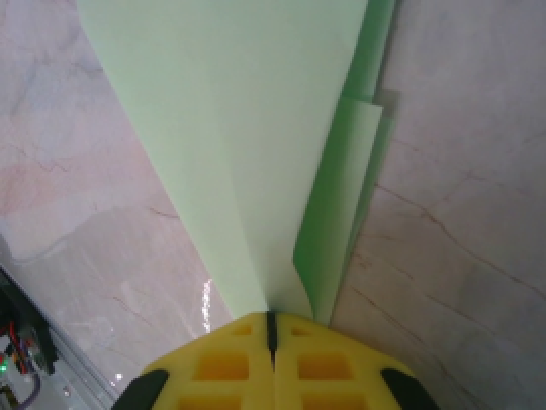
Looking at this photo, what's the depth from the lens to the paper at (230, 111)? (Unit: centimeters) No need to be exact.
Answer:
8 cm from the camera.
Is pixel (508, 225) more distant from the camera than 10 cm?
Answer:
no
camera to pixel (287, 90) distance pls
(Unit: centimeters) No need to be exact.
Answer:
It's roughly 7 cm from the lens.
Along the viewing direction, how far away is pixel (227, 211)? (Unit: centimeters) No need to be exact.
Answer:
Roughly 9 cm from the viewpoint.
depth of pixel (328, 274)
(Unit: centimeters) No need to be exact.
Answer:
7 cm from the camera.
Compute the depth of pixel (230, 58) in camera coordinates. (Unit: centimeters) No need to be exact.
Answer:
About 7 cm.
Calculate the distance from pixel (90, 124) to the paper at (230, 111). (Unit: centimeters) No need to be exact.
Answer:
Straight line: 7 cm.
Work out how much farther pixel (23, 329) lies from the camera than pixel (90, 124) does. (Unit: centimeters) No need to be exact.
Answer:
Pixel (23, 329) is farther by 19 cm.
